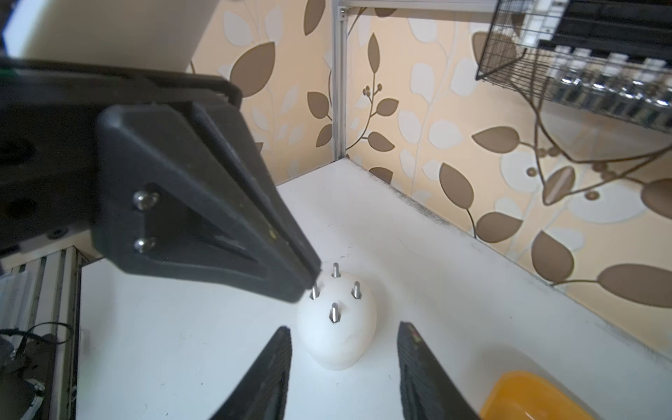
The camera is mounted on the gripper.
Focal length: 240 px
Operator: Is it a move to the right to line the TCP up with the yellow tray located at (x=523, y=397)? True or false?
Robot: True.
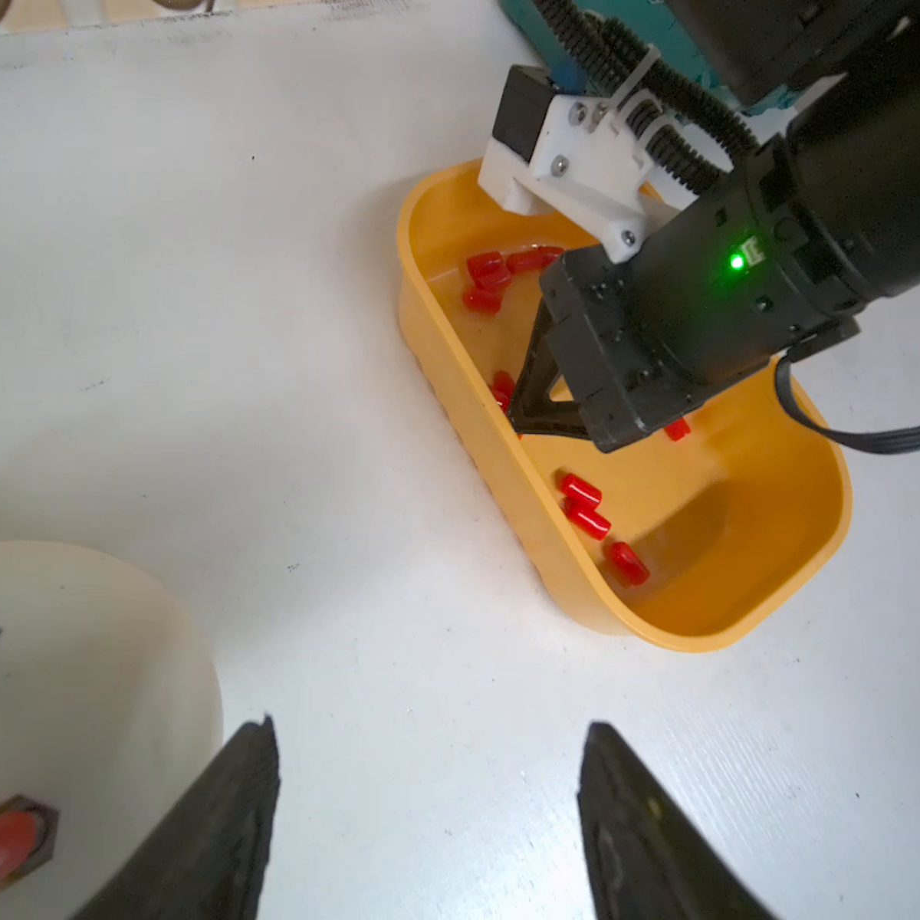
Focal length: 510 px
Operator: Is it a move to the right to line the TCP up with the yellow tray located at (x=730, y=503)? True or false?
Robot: True.
